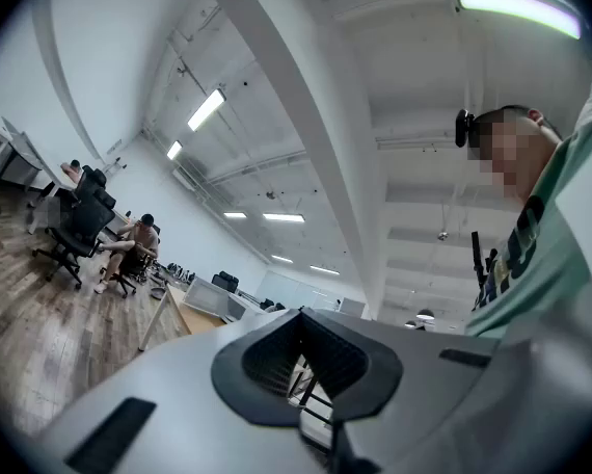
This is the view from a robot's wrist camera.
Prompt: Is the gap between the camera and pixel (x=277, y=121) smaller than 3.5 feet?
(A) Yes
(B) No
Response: (B) No

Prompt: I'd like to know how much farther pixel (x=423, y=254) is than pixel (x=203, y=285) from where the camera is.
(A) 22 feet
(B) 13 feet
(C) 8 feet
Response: (C) 8 feet

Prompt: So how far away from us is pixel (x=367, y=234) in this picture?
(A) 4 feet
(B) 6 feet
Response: (B) 6 feet

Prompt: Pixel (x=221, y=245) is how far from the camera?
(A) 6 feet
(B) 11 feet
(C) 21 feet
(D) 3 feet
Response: (C) 21 feet

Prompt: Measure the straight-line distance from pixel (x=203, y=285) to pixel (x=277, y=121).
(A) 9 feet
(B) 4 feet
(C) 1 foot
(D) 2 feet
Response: (A) 9 feet

